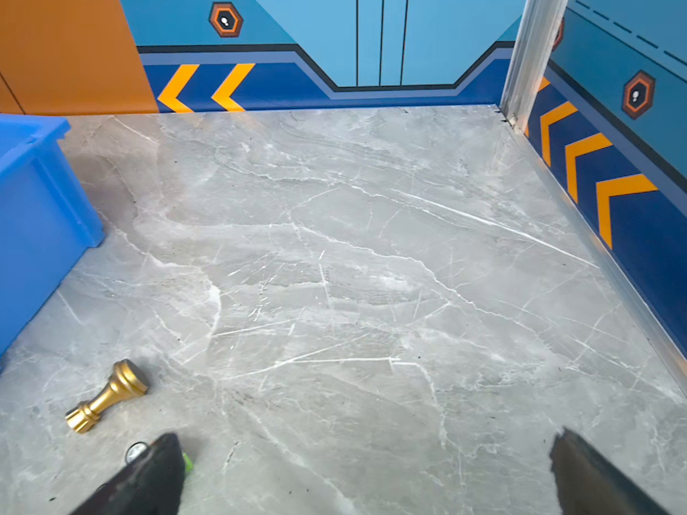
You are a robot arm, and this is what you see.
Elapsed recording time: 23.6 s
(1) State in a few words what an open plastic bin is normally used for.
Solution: Holding or storing items
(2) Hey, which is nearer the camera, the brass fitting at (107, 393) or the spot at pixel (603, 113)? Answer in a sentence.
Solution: The brass fitting at (107, 393) sits closer.
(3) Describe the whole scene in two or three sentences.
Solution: A grey, marble-patterned surface with white veins fills most of the view, with a gold-coloured object lying at the lower left and part of a blue plastic container at the left edge. Behind and to the right are panels in shades of blue with orange chevrons, plus an orange section at the upper left. Two dark, blurry gripper fingers show at the bottom, and a small item with some green on it is partly hidden by the left one.
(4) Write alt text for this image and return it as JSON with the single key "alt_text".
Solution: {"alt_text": "Gripper view of a grey marble-patterned surface with a gold-coloured object, part of a blue container, and blue panels with orange chevrons."}
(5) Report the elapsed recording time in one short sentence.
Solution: The elapsed recording time is 23.6 s.
